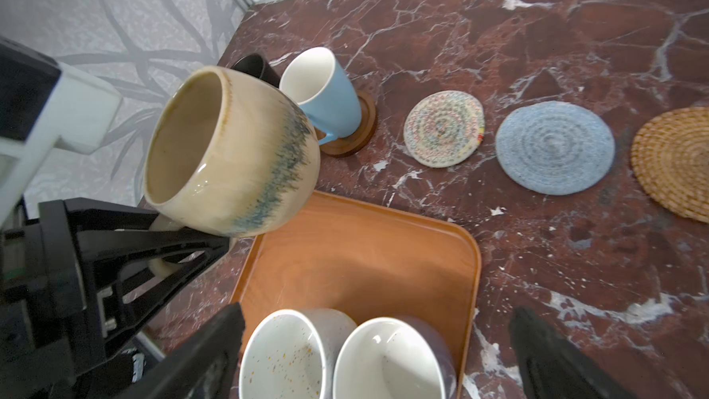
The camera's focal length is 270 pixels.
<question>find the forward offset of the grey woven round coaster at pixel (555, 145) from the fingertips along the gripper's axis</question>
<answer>About 20cm.</answer>
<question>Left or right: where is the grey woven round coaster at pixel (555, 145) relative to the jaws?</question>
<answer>Confirmed: right.</answer>
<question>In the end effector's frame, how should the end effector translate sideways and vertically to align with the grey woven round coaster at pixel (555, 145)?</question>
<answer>The alignment correction needed for the grey woven round coaster at pixel (555, 145) in the tool frame is 20cm right and 3cm down.</answer>
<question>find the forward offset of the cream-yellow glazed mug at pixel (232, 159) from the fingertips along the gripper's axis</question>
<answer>7cm from the fingertips.</answer>
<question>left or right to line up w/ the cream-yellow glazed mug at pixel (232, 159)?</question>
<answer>For the cream-yellow glazed mug at pixel (232, 159), it's left.</answer>
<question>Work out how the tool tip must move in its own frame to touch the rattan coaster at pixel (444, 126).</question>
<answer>The hand-frame displacement from the fingertips to the rattan coaster at pixel (444, 126) is 10cm right, 3cm down and 27cm forward.</answer>
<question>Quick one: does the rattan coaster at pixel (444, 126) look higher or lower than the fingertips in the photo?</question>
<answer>The rattan coaster at pixel (444, 126) is higher in the photo.</answer>
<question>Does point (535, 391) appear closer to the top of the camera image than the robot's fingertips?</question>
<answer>Nope.</answer>
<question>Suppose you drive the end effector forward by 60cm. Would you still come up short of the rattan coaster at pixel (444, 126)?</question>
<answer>nope</answer>
